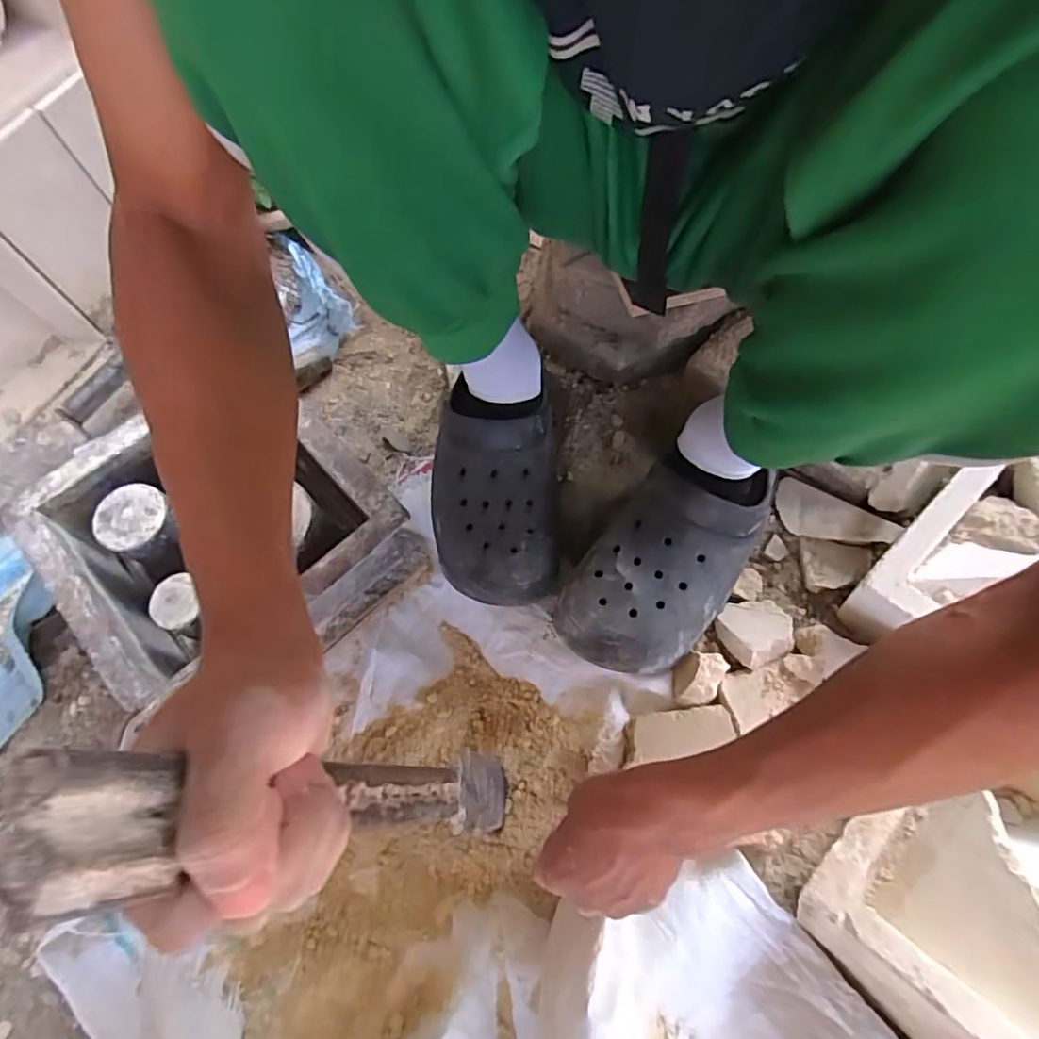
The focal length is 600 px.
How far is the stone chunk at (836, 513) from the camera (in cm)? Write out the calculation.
Edges: (776, 490), (892, 543)
Physical span ≈ 11.7 cm
Span in pixels = √((892 - 776)² + (543 - 490)²) = 128 px
Distance from the camera = focal length × physical span / span in pixels = 600 × 11.7 / 128 = 54.8 cm
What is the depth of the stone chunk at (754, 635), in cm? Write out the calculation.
Edges: (714, 631), (794, 631)
Physical span ≈ 6.9 cm
Span in pixels = 794 - 714 = 80 px
Distance from the camera = focal length × physical span / span in pixels = 600 × 6.9 / 80 = 51.8 cm
